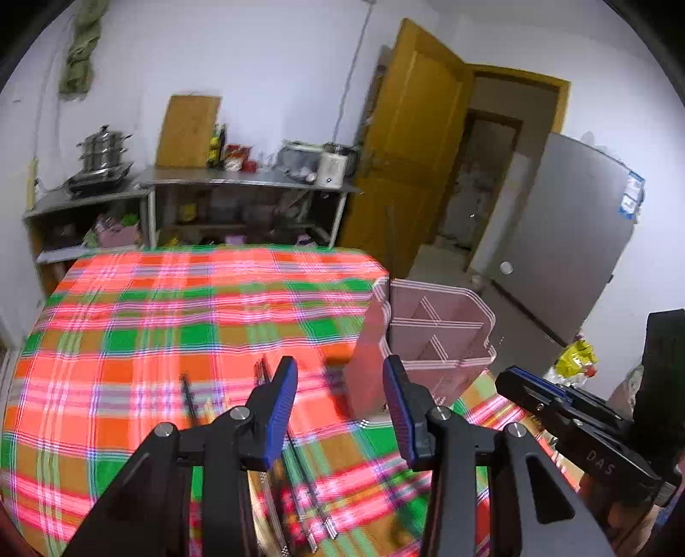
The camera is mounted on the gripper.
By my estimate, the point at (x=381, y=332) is 25 centimetres from the camera.
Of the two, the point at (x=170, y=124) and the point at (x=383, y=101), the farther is the point at (x=383, y=101).
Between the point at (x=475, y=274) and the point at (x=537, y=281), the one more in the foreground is the point at (x=537, y=281).
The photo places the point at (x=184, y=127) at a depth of 104 centimetres.
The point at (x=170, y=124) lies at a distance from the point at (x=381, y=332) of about 156 centimetres.
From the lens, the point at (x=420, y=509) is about 20 centimetres away.
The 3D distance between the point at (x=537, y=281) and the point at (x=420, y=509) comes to 103 centimetres.
